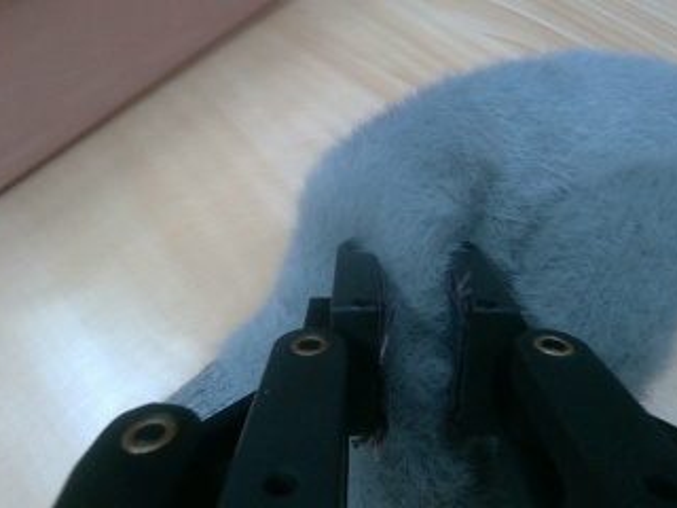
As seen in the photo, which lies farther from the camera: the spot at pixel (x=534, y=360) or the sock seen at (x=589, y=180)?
the sock seen at (x=589, y=180)
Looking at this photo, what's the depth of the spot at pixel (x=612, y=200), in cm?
10.4 cm
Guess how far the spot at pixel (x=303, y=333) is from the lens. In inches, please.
3.0 in
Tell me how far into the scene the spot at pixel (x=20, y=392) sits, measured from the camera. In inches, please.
6.9 in
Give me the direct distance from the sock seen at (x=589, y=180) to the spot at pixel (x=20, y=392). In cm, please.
20.2 cm
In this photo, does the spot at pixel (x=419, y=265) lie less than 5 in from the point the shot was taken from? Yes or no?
yes
